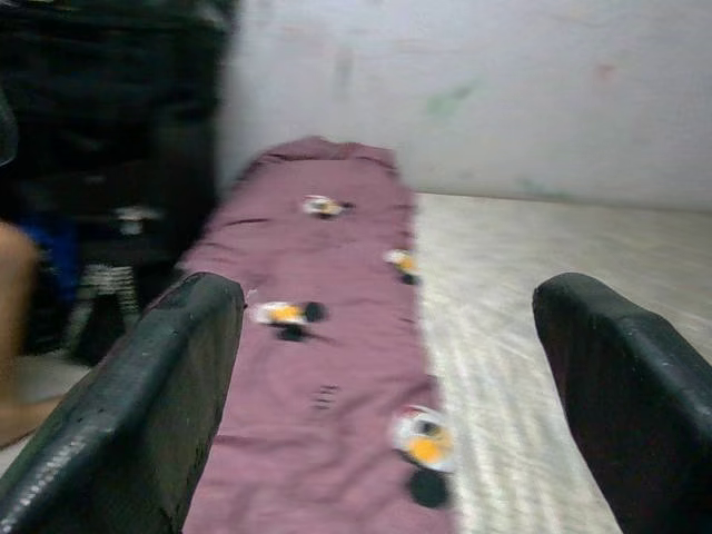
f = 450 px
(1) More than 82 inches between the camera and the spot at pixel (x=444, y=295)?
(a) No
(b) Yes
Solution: a
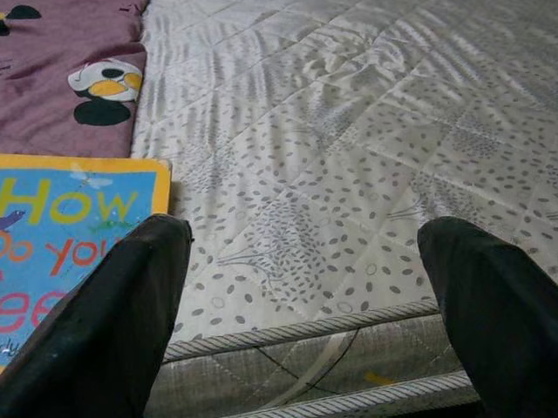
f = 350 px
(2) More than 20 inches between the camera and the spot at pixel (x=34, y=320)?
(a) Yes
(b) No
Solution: b
